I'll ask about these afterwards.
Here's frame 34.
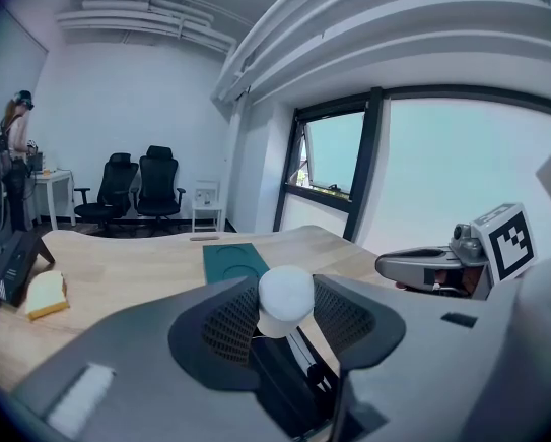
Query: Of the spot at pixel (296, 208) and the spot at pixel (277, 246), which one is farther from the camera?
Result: The spot at pixel (296, 208).
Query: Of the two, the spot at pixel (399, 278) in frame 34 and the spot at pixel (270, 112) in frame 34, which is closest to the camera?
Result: The spot at pixel (399, 278) in frame 34.
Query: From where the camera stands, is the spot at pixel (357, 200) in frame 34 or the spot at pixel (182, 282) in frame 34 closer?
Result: The spot at pixel (182, 282) in frame 34.
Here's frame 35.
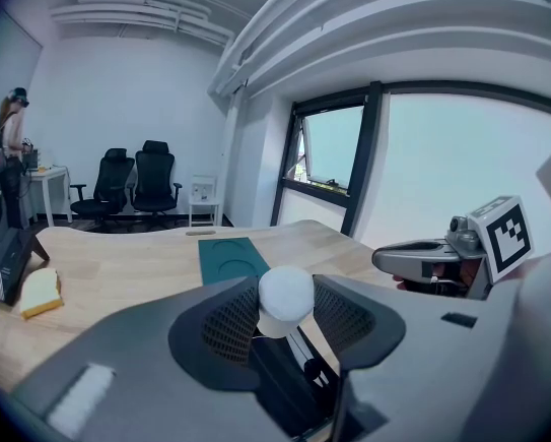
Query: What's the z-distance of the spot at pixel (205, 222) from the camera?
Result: Approximately 238.5 centimeters.
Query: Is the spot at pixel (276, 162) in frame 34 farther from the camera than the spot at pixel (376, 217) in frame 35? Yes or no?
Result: Yes.
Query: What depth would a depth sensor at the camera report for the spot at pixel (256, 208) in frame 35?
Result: Approximately 168.9 centimeters.
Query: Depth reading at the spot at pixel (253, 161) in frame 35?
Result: Approximately 166.0 centimeters.
